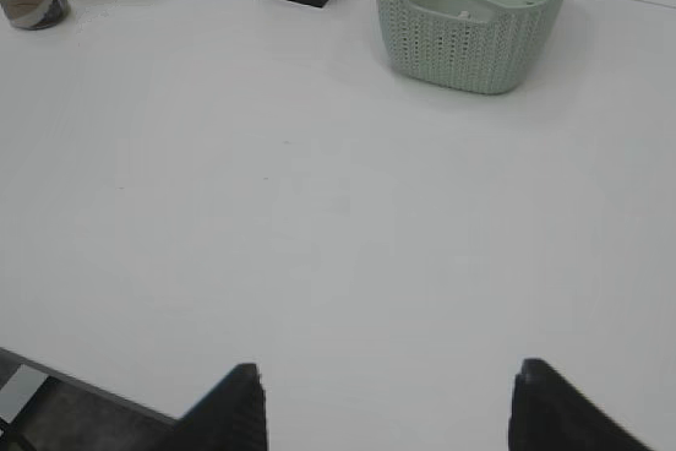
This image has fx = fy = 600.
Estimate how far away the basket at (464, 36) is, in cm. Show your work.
Real size ≈ 13.5 cm
Edges: (383, 37), (546, 37)
Size in the image = 546 − 383 = 163 px
Depth = focal length × real size / size in the image = 600 × 13.5 / 163 = 49.7 cm
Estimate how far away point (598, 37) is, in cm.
59.0
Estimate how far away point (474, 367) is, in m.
0.368
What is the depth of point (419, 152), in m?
0.484
